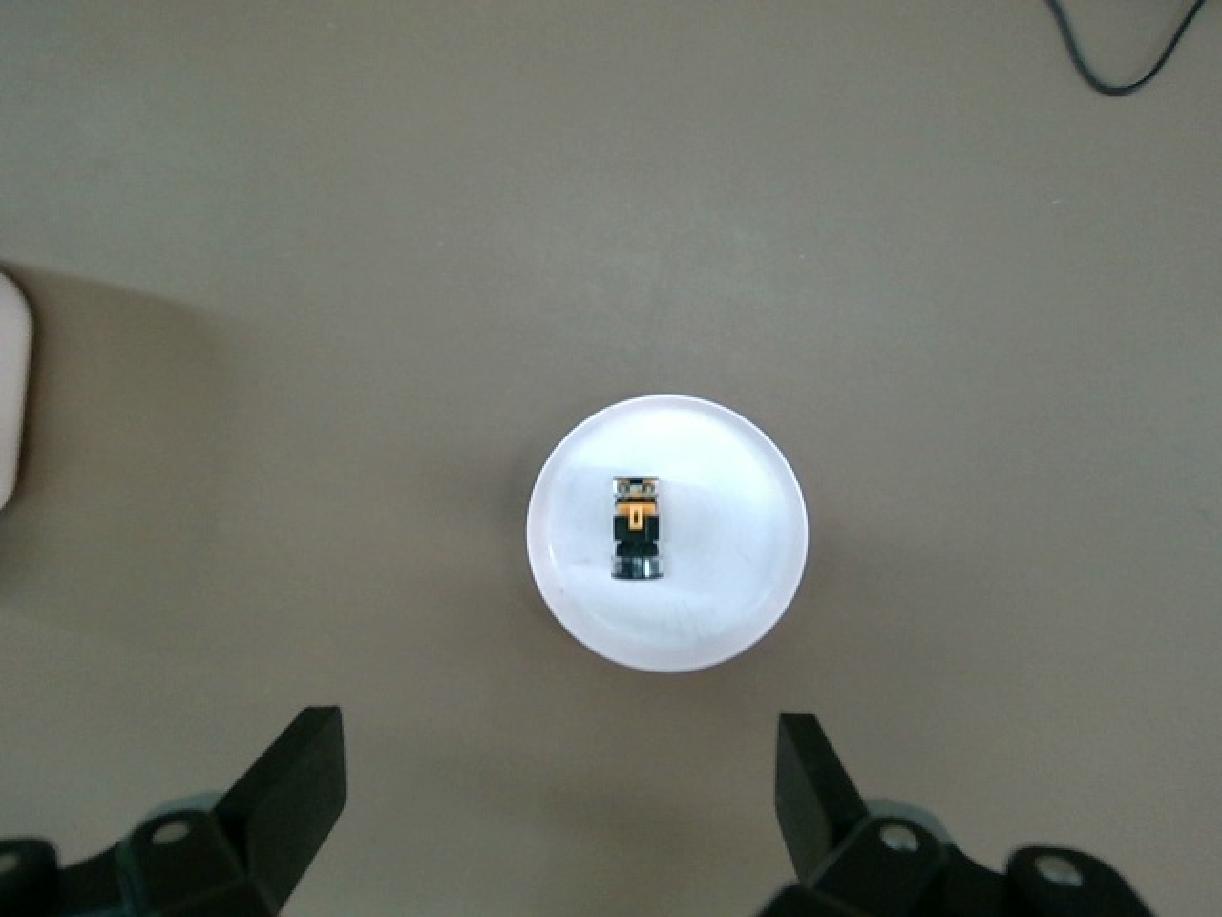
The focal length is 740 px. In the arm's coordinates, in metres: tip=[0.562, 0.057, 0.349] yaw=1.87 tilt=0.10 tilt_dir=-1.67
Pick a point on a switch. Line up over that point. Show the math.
Switch: pixel (638, 528)
Spot straight below the gripper: (640, 519)
Gap right in the picture ≈ -0.002 m
Gap up in the picture ≈ -0.006 m
Picture right, in the arm's axes = (cos(yaw), sin(yaw)) = (cos(1.87), sin(1.87)) = (-0.295, 0.956)
Picture up, in the arm's axes = (-sin(yaw), cos(yaw)) = (-0.956, -0.295)
Move = gap right × picture right + gap up × picture up = -0.002 × (-0.295, 0.956) + (-0.006) × (-0.956, -0.295) = (0.006, 0.000) m
Target = tip + move = (0.562, 0.057) + (0.006, 0.000) = (0.568, 0.057) m
Distance to move = √(0.006² + 0.000²) = 0.006 m
Lined up before moving (within 0.02 m)? 0.006 < 0.02, so yes
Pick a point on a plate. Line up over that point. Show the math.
Plate: pixel (743, 574)
Spot straight below the gripper: (640, 519)
Gap right in the picture ≈ 0.067 m
Gap up in the picture ≈ -0.043 m
Picture right, in the arm's axes = (cos(yaw), sin(yaw)) = (cos(1.87), sin(1.87)) = (-0.295, 0.956)
Picture up, in the arm's axes = (-sin(yaw), cos(yaw)) = (-0.956, -0.295)
Move = gap right × picture right + gap up × picture up = 0.067 × (-0.295, 0.956) + (-0.043) × (-0.956, -0.295) = (0.021, 0.077) m
Target = tip + move = (0.562, 0.057) + (0.021, 0.077) = (0.583, 0.134) m
Distance to move = √(0.021² + 0.077²) = 0.080 m
Lined up before moving (within 0.02 m)? 0.080 ≥ 0.02, so no
